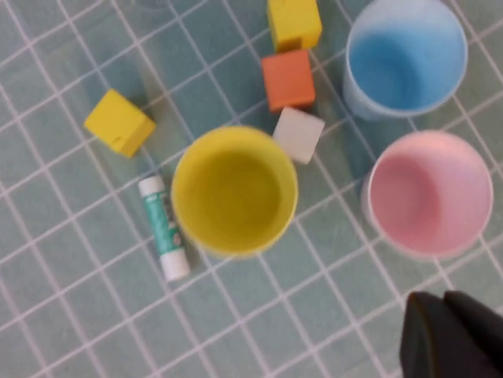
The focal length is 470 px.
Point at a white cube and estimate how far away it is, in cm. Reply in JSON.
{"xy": [298, 133], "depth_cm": 35.8}
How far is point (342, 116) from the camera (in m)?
0.385
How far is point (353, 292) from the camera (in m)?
0.378
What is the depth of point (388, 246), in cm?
37.8
